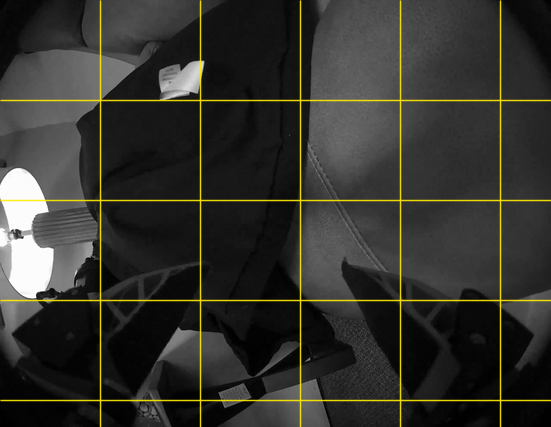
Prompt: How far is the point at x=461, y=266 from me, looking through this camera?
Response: 0.098 m

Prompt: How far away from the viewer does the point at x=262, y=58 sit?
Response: 0.161 m

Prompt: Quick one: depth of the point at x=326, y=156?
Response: 0.148 m

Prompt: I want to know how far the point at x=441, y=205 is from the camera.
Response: 0.098 m

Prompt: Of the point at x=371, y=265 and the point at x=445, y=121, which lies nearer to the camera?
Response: the point at x=445, y=121

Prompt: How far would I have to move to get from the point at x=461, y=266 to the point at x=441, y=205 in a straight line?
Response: 0.038 m

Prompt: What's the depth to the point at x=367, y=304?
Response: 0.088 m

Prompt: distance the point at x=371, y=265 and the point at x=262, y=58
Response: 0.183 m

